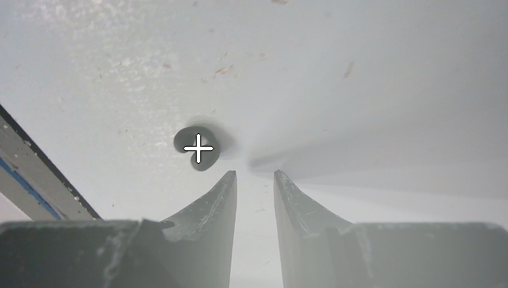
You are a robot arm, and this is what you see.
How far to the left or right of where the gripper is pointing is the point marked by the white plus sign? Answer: 34 millimeters to the left
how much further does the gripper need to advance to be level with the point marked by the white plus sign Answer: around 13 millimeters
